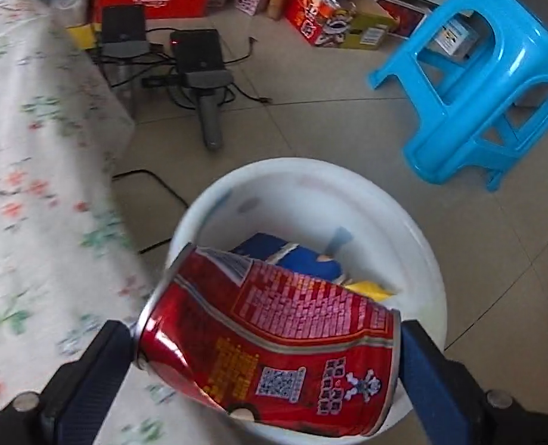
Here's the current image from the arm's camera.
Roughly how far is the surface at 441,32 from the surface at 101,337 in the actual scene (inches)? roughly 67.9 inches
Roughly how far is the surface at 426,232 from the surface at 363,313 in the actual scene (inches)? roughly 26.9 inches
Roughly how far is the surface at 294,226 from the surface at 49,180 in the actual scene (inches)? roughly 7.8 inches
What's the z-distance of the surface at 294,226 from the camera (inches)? roughly 12.2 inches
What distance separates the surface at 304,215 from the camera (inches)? roughly 11.7 inches
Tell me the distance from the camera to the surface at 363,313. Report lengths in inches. roughly 4.3 inches
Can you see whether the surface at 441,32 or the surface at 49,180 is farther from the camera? the surface at 441,32
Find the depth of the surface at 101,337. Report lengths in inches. roughly 3.6 inches
